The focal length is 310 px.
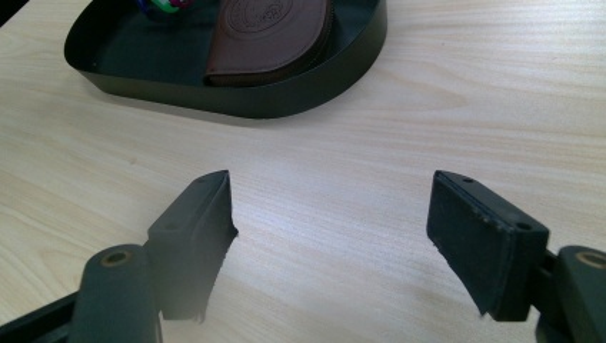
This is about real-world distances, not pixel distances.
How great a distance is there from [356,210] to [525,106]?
0.340 feet

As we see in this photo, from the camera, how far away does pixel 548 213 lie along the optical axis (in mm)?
135

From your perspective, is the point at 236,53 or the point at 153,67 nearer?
the point at 236,53

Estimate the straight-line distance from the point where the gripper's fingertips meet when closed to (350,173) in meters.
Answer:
0.061

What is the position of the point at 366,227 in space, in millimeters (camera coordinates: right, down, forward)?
(32, 28, 154)

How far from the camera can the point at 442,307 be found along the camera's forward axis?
12.9 cm

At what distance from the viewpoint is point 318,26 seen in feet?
0.636

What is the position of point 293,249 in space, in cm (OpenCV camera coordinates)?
(-0.5, 4.0, 16.0)

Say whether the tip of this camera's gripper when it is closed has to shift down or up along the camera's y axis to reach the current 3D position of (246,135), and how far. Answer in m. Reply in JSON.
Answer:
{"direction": "up", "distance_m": 0.030}

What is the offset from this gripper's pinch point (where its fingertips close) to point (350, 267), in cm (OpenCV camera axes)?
(1.4, 3.9, 3.5)

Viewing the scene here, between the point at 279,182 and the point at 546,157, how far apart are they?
0.134m

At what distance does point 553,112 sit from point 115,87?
0.984 feet

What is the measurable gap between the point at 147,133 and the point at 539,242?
24.2 cm

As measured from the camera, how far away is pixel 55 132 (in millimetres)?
272

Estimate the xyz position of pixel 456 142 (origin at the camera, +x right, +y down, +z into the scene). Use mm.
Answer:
(81, -15, 162)

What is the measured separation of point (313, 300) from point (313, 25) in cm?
16.1

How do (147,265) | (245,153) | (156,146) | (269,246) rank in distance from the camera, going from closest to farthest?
(147,265), (269,246), (245,153), (156,146)

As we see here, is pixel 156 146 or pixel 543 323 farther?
pixel 156 146

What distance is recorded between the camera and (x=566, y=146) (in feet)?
0.478

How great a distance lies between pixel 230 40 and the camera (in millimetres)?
211

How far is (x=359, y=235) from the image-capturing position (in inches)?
6.05

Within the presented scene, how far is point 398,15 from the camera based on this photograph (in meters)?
0.220

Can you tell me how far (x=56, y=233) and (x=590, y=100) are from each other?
1.072ft

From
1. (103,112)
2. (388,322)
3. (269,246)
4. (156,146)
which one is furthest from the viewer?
(103,112)

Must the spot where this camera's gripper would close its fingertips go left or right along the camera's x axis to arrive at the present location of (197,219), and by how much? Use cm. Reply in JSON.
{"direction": "left", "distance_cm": 3.4}

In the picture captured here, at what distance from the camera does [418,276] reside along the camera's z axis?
5.41 inches
